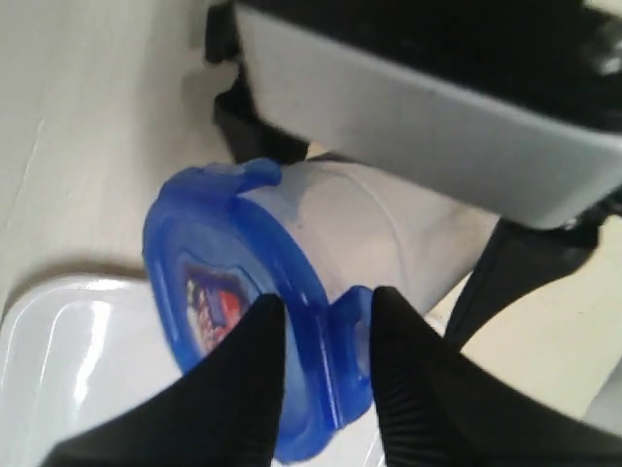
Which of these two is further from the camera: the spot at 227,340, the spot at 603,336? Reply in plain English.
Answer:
My answer is the spot at 603,336.
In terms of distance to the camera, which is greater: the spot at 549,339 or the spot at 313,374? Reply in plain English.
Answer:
It's the spot at 549,339.
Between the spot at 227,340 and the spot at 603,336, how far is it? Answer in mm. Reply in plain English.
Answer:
approx 465 mm
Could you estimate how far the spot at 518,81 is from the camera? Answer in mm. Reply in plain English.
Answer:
Estimated at 77 mm.
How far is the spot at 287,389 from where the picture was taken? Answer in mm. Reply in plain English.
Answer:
Its depth is about 124 mm.
